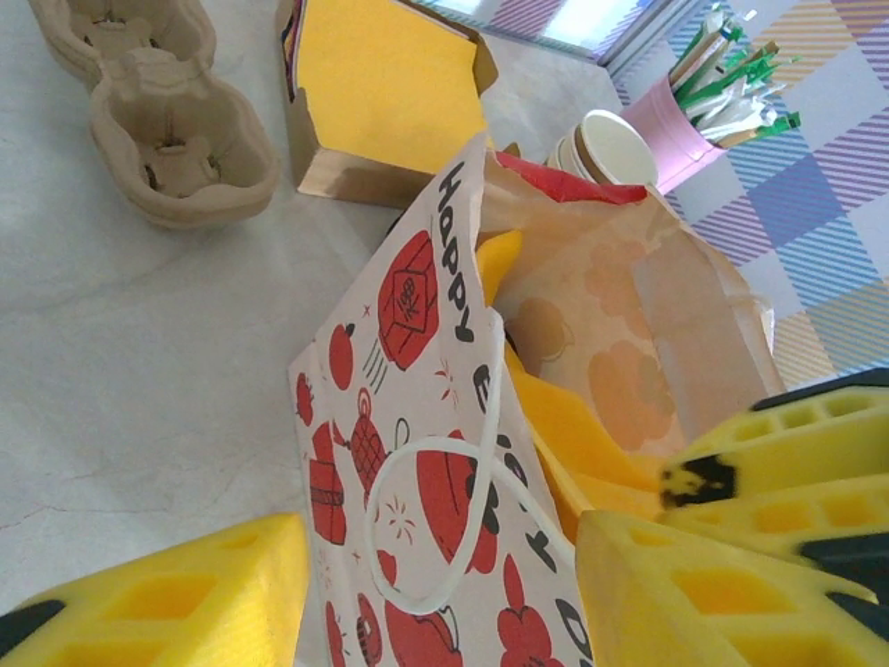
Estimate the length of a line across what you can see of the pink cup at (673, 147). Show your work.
Real span ≈ 9.7 cm
Edge pixels: (636, 101), (694, 173)
Span in the image = sqrt((694 - 636)^2 + (173 - 101)^2) = 92 px
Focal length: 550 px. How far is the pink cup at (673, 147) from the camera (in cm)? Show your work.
Distance from the camera = focal length * real span / span in the image = 550 * 9.7 / 92 = 58.0 cm
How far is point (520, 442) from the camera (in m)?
0.151
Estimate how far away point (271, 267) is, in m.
0.415
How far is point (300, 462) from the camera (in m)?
0.373
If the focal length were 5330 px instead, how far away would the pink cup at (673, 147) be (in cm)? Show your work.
Distance from the camera = focal length * real span / span in the image = 5330 * 9.7 / 92 = 562.0 cm
